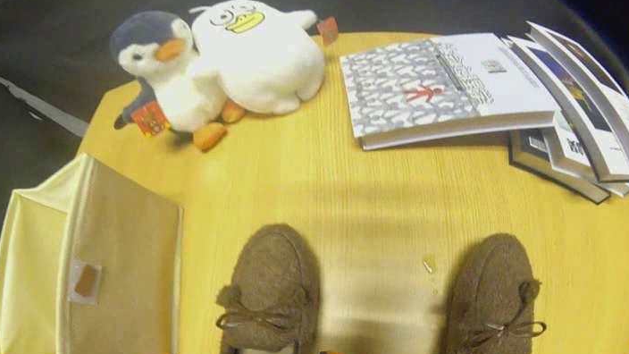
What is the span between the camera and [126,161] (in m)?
0.45

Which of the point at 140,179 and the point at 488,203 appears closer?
the point at 488,203

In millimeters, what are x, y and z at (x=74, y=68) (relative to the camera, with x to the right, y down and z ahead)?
(-588, -393, 545)

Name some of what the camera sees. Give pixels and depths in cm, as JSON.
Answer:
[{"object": "white duck", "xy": [259, 52], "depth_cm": 31.6}, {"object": "penguin", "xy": [166, 74], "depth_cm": 31.1}, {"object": "round wooden table", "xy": [363, 178], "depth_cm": 33.9}, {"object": "beige fabric storage box", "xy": [121, 266], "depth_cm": 21.9}]

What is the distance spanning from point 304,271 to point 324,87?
311 millimetres

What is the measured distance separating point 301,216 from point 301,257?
3.01 inches

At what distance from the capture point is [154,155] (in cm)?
43.4

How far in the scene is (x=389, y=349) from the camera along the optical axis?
23.3cm

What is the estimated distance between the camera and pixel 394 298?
0.857 ft

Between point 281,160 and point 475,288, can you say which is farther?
point 281,160

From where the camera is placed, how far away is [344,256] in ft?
0.96

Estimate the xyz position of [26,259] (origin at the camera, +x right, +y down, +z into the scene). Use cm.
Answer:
(-37.5, 10.0, 23.2)

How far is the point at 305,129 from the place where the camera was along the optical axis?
1.292ft

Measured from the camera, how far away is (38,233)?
267 millimetres

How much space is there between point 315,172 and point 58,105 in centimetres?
90.3

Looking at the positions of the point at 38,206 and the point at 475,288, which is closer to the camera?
the point at 475,288

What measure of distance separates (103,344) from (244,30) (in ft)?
1.34

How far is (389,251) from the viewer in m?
0.29
